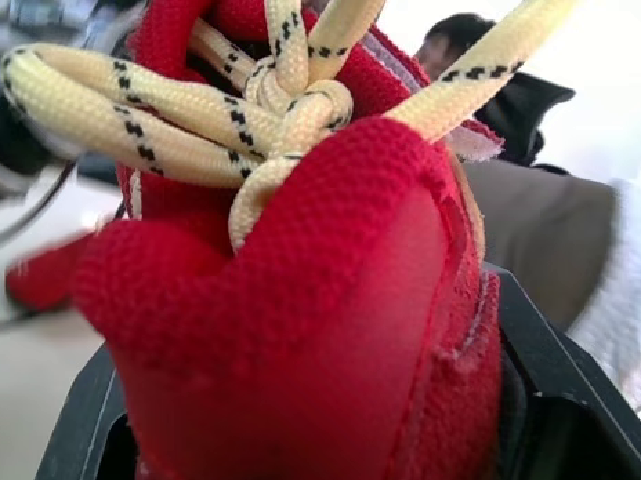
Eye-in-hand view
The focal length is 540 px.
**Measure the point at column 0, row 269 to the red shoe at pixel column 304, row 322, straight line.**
527 mm

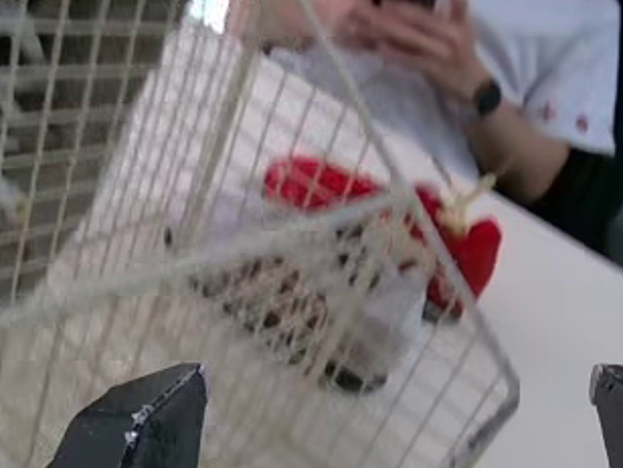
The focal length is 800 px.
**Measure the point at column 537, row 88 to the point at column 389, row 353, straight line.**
764 mm

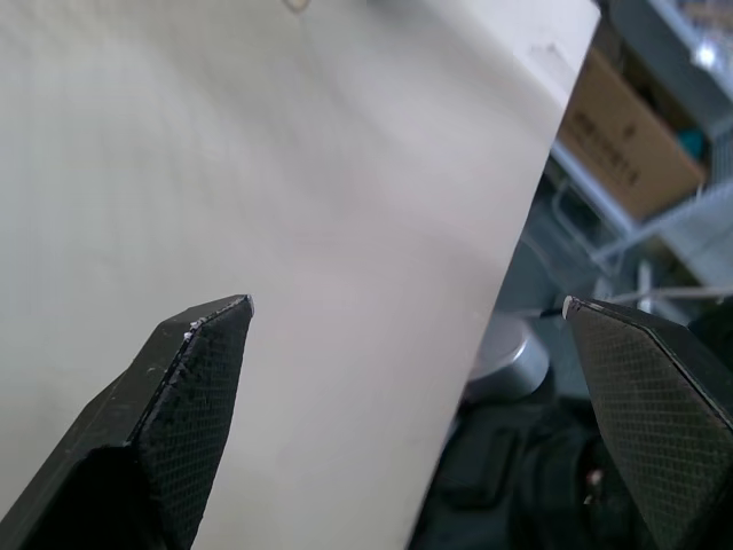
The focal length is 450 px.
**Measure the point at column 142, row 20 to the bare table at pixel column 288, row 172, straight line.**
91 mm

